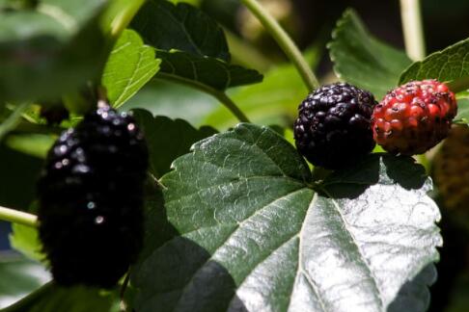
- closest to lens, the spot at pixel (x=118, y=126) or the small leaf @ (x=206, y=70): The spot at pixel (x=118, y=126).
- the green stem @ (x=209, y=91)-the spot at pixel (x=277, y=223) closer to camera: The spot at pixel (x=277, y=223).
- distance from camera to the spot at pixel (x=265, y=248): 0.217 m.
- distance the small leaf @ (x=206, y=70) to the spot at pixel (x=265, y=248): 0.048 m.
